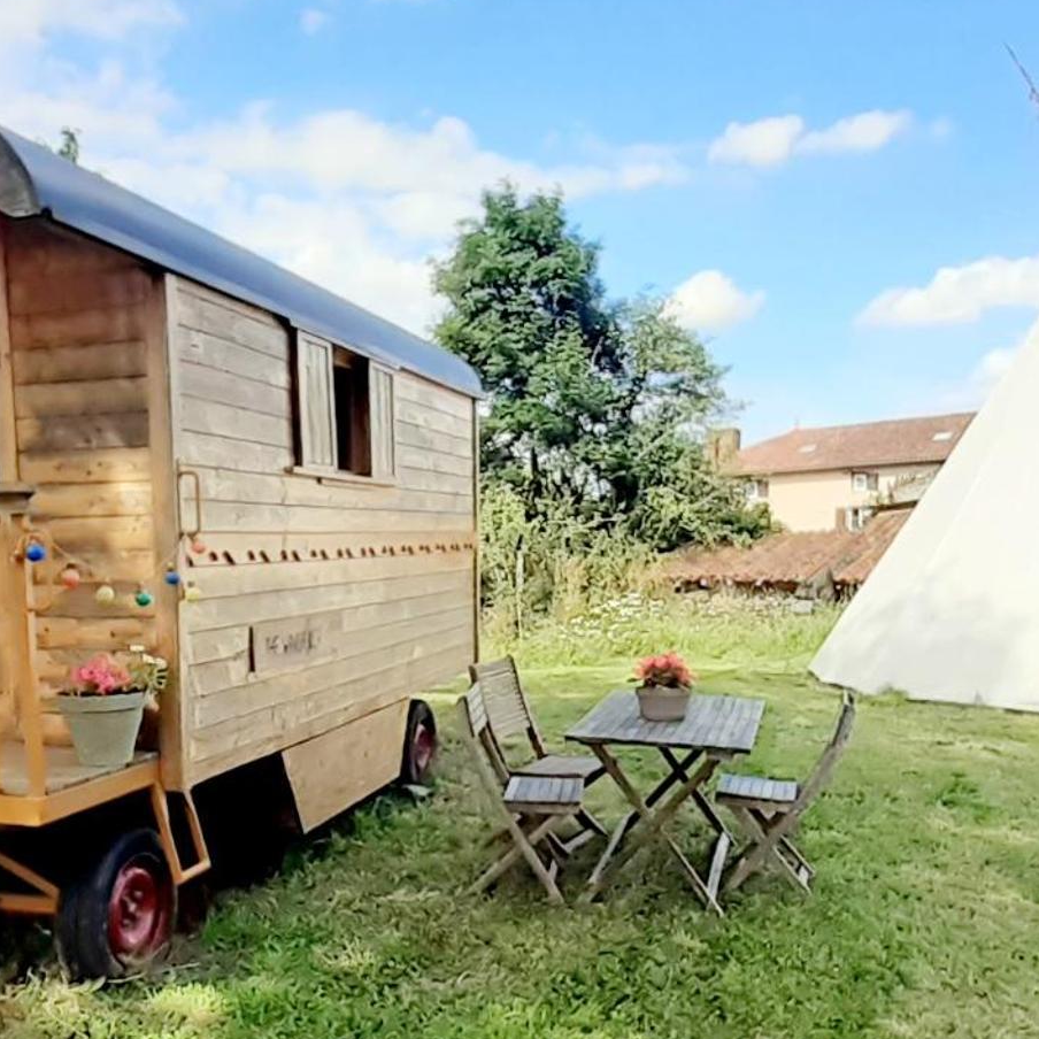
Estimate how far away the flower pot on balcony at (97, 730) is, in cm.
342.0
